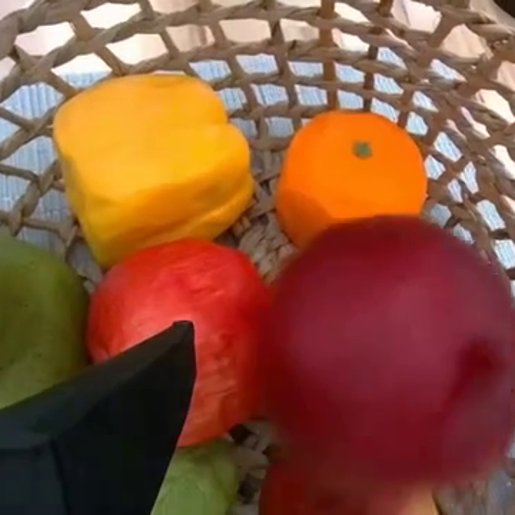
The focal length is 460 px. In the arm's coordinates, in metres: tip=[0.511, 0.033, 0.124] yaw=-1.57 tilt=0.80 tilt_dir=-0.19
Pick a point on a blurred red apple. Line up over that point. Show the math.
Blurred red apple: at (394, 351)
Going straight down, the gripper lands at: (368, 339)
Gap right in the picture ~ 0.006 m
Gap up in the picture ~ -0.003 m
Picture right, in the arm's axes = (cos(yaw), sin(yaw)) = (cos(-1.57), sin(-1.57)) = (0.001, -1.000)
Picture up, in the arm's axes = (-sin(yaw), cos(yaw)) = (1.000, 0.001)
Move = gap right * picture right + gap up * picture up = 0.006 * (0.001, -1.000) + (-0.003) * (1.000, 0.001) = (-0.003, -0.006) m
New position = tip + move = (0.511, 0.033) + (-0.003, -0.006) = (0.508, 0.027) m
Distance to move = sqrt((-0.003)**2 + (-0.006)**2) = 0.007 m
Lined up already (within 0.02 m)? 0.007 < 0.02, so yes
